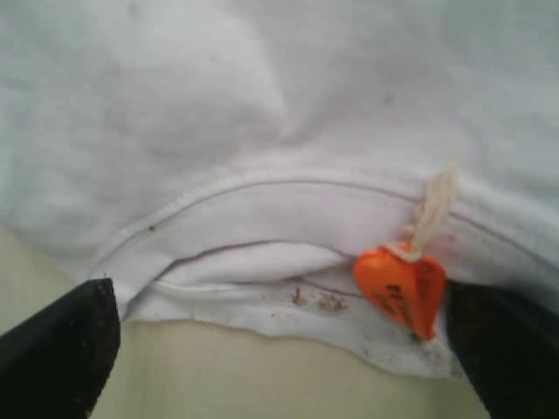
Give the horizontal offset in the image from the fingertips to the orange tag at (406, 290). That's 0.031 m right.
